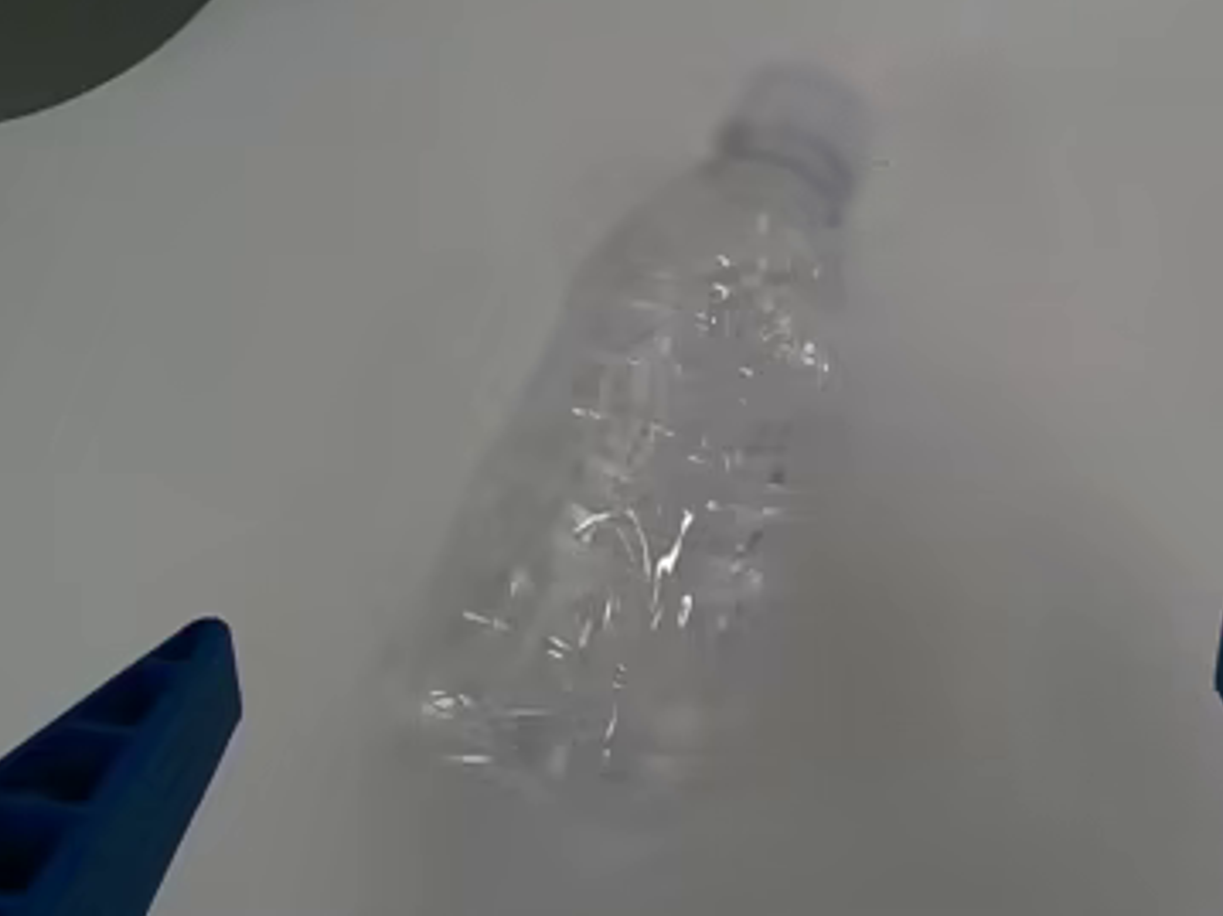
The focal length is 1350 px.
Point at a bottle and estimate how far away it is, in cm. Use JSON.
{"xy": [625, 570], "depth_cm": 28.7}
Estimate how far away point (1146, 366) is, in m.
0.30
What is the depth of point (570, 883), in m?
0.25
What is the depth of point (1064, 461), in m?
0.29
